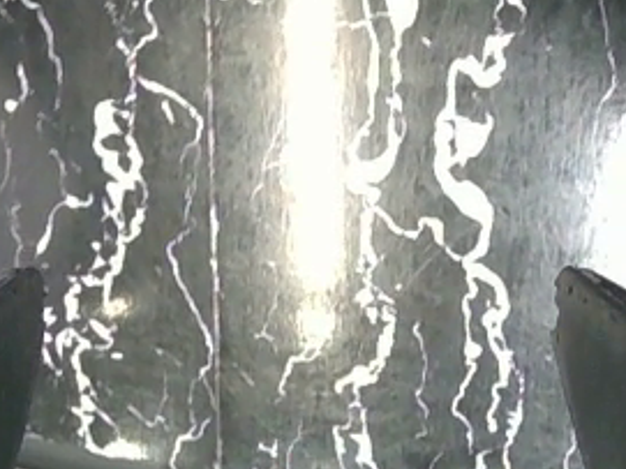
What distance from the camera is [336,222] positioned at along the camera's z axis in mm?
413

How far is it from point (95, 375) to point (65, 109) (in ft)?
0.484

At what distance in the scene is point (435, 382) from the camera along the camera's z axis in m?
0.423

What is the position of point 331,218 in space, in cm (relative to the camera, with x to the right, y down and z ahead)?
(0.8, -0.8, 41.3)

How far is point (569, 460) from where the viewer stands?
1.357ft

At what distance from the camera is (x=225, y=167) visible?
16.67 inches

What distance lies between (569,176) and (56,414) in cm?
31.5

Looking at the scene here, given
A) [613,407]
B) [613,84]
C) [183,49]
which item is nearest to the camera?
[613,407]

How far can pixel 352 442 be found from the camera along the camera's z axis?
45.1cm

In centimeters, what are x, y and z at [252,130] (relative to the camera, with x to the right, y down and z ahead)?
(-2.7, -4.8, 41.2)

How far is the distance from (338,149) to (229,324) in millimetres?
111

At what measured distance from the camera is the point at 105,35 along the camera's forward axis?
42.2cm

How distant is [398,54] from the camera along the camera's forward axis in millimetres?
376

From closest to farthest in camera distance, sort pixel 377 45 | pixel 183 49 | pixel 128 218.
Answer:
pixel 377 45 → pixel 183 49 → pixel 128 218

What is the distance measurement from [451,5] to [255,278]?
161 millimetres

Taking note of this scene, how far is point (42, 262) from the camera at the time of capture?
0.482m

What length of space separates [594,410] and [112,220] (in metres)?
0.355

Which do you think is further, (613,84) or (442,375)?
(442,375)

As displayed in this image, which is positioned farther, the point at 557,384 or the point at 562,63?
the point at 557,384

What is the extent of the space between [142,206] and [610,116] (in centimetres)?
22.4

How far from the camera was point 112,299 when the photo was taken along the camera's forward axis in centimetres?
47.4

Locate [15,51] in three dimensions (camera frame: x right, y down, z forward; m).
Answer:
(-0.148, -0.091, 0.442)

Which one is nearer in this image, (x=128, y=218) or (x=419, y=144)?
(x=419, y=144)
